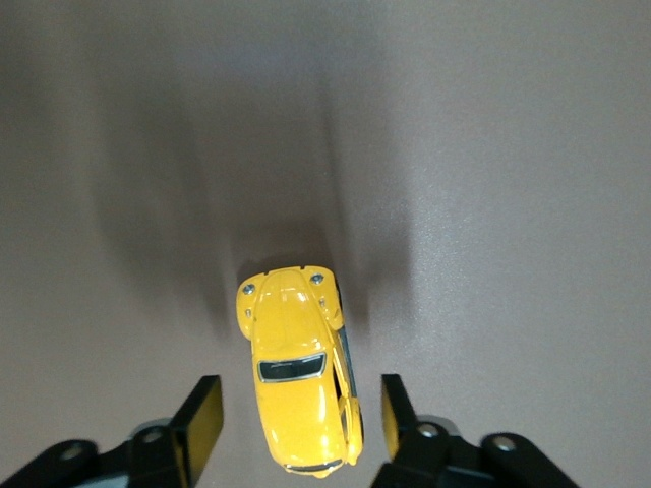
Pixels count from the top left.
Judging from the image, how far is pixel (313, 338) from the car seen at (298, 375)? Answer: ~0.015 metres.
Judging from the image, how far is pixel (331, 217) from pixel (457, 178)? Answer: ~0.060 metres.
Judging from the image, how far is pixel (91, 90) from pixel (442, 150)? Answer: ~0.159 metres.
